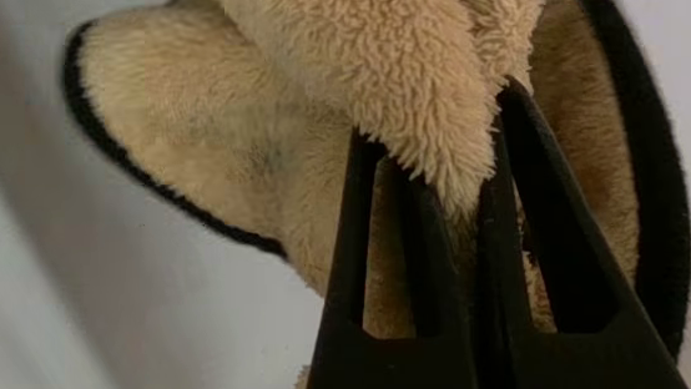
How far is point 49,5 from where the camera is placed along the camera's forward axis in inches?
9.95

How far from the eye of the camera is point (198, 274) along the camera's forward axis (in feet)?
0.940

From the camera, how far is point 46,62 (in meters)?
0.258

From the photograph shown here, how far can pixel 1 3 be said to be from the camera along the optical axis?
0.250 meters

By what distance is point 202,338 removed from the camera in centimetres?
29.3
